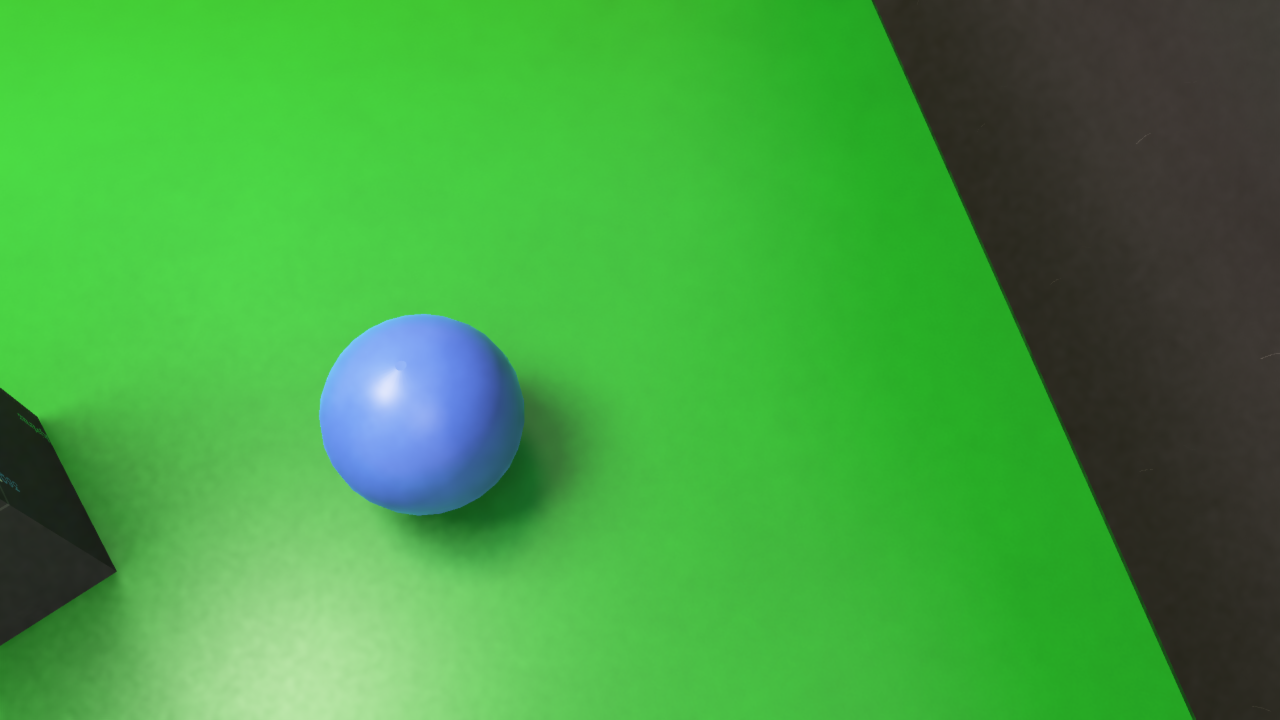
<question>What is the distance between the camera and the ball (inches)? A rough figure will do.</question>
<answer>10</answer>
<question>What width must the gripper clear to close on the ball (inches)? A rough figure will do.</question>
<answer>2</answer>
